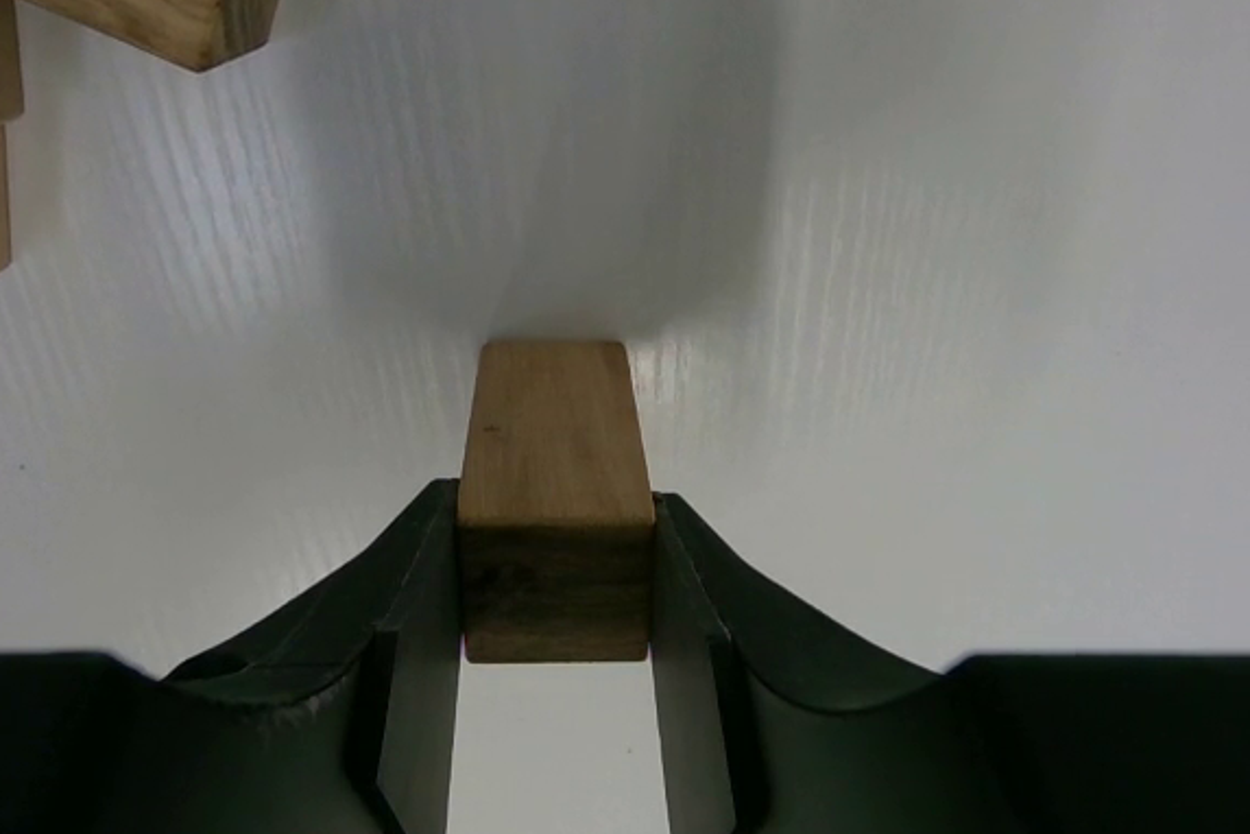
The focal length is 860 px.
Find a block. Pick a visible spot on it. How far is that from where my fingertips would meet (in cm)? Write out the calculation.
Where the fingertips would meet: at (551, 513), depth: about 14.9 cm
Block: at (553, 474), depth: about 13.5 cm
Forward = object depth - fingertip depth = 13.5 - 14.9 = -1.4 cm
Right of the fingertips: about 0.0 cm
Down from the fingertips: about -0.8 cm
Straight-line distance = sqrt(forward^2 + right^2 + down^2) = sqrt((-1.4)^2 + 0.0^2 + (-0.8)^2) = 1.6 cm
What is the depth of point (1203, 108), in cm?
15.0
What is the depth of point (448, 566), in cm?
11.8
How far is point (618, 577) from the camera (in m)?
0.130
